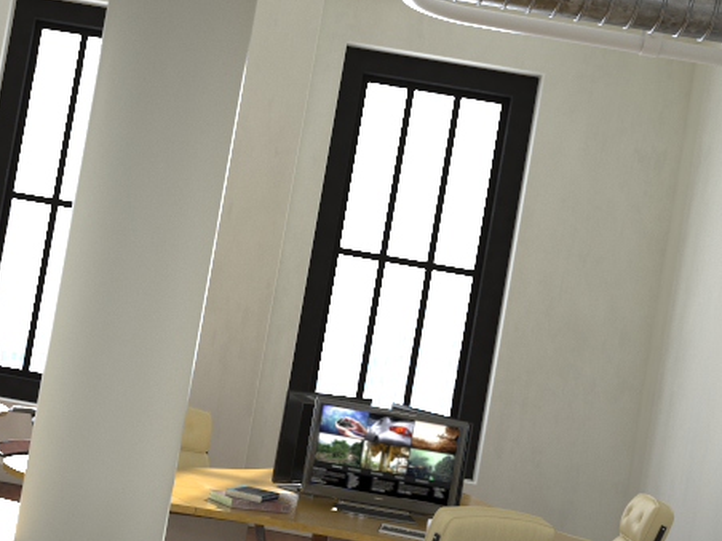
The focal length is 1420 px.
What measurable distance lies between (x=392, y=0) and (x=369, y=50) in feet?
1.45

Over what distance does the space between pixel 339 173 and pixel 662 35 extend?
8.86ft

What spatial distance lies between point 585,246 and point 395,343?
8081 mm

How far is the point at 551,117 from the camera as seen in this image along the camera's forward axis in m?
11.6

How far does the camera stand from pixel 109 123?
4.74m

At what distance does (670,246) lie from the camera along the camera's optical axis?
11535mm

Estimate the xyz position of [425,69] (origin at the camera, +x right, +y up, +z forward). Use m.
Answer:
(0.51, 1.64, 11.70)

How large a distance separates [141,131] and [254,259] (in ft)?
21.1

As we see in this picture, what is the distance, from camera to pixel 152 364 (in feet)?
15.5

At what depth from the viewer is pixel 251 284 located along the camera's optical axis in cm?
1110

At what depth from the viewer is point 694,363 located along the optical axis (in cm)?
1050

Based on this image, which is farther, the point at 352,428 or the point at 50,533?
the point at 352,428

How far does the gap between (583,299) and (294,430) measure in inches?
177

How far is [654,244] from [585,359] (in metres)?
1.06

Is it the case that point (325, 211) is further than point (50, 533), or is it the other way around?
point (325, 211)

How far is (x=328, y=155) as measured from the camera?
1161 centimetres

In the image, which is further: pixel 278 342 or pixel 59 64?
pixel 59 64

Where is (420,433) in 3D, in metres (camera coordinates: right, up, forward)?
(0.30, -0.84, 7.46)

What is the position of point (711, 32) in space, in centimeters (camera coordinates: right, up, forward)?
(177, 122, 756)

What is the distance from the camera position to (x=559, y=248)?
1157cm

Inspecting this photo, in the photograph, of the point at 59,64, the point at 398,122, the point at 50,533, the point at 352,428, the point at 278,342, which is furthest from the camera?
the point at 398,122

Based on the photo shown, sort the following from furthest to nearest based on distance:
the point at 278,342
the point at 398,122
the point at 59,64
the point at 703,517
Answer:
the point at 398,122, the point at 59,64, the point at 278,342, the point at 703,517

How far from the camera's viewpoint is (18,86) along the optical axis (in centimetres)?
1139
